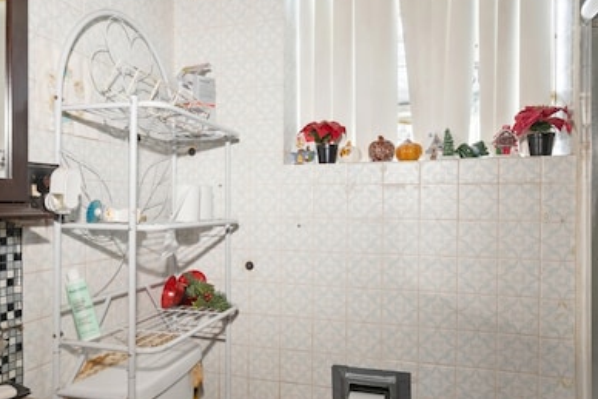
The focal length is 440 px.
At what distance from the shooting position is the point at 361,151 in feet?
5.59

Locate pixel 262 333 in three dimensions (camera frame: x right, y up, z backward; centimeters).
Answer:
(-14, -51, -172)

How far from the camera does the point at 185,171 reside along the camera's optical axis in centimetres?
180

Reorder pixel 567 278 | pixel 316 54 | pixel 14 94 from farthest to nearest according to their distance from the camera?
pixel 316 54
pixel 567 278
pixel 14 94

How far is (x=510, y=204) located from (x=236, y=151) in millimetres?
983

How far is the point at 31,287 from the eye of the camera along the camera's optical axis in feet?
3.65

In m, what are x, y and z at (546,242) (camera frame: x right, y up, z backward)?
(0.77, -0.13, -1.46)

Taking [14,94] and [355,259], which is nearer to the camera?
[14,94]

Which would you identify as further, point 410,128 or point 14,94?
point 410,128

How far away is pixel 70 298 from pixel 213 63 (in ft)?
3.39

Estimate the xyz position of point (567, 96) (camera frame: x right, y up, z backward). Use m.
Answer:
(0.86, 0.33, -1.48)

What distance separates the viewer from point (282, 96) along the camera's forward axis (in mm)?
1662

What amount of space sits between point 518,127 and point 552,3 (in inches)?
17.7

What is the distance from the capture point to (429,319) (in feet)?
5.11

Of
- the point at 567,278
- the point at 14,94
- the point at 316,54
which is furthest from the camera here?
the point at 316,54

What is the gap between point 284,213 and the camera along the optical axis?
5.52ft

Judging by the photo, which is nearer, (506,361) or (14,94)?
(14,94)

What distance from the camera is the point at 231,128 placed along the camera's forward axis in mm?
1722

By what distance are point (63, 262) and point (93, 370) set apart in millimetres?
355

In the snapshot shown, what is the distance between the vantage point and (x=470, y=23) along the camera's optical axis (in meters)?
1.60

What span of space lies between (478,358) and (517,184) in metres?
0.58

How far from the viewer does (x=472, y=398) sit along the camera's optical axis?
1526mm

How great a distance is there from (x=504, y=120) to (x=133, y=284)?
1.32 m
